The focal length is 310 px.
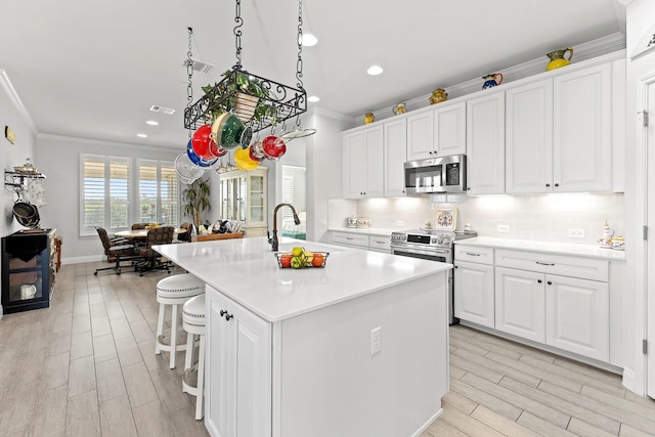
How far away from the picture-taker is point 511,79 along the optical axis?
341 cm

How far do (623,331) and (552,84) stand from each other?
214cm

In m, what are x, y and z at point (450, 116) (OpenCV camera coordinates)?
(1.43, -1.19, 3.64)

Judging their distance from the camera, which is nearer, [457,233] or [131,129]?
[457,233]

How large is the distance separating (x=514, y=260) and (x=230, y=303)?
261 centimetres

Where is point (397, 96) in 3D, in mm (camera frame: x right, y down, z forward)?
(950, -1650, 4250)

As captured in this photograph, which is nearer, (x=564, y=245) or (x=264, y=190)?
(x=564, y=245)

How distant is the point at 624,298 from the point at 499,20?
2.32 m

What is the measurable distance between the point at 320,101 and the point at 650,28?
328 centimetres

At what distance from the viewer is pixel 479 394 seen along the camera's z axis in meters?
2.18

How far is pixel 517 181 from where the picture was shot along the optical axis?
10.3ft

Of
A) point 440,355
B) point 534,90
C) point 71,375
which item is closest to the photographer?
point 440,355

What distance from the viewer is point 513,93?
3.13 m

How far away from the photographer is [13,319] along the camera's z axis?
3.63 m

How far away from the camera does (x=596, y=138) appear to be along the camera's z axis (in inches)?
104

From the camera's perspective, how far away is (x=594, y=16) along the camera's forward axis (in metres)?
2.47

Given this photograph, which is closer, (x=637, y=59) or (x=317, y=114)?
(x=637, y=59)

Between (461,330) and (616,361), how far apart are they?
1217 mm

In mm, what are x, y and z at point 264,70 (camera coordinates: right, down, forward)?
(-681, -1606, 3396)

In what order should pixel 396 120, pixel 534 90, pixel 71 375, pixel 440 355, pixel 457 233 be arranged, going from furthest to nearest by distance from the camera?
pixel 396 120, pixel 457 233, pixel 534 90, pixel 71 375, pixel 440 355

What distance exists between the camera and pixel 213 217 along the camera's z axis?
852 centimetres

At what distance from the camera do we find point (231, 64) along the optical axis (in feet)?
10.7

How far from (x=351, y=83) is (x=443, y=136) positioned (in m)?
1.27
